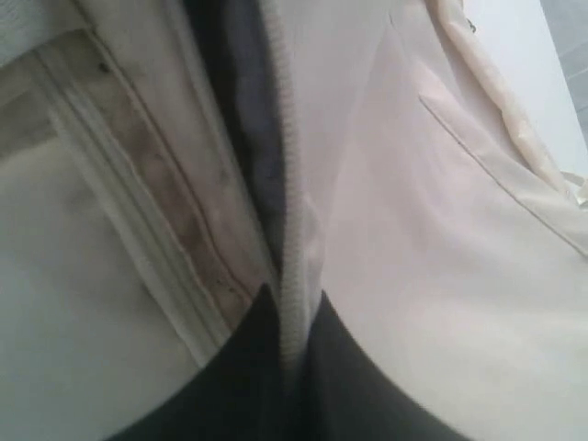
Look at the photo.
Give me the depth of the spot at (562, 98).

20.4 in or so.

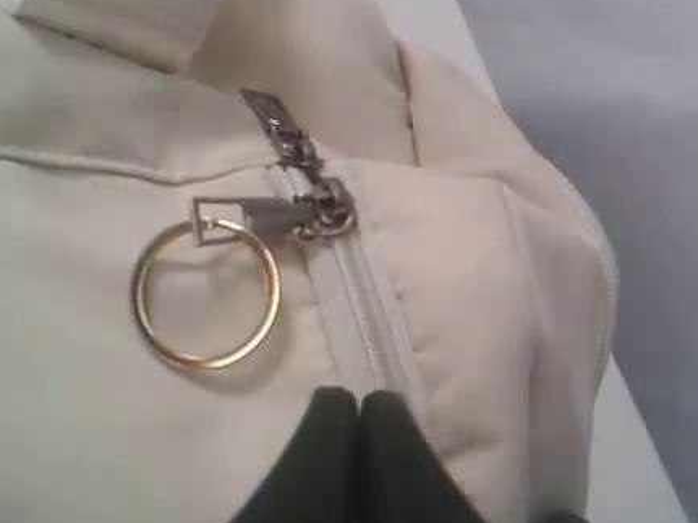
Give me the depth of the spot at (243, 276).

6.5 in or so.

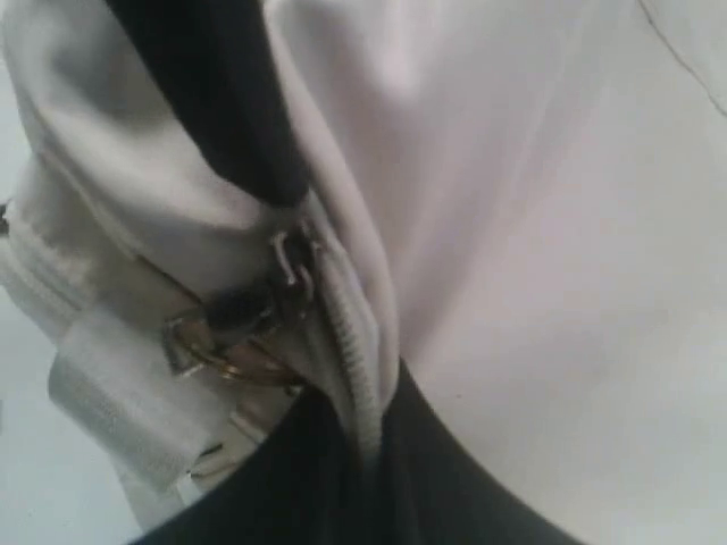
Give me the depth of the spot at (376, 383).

3.9 in or so.

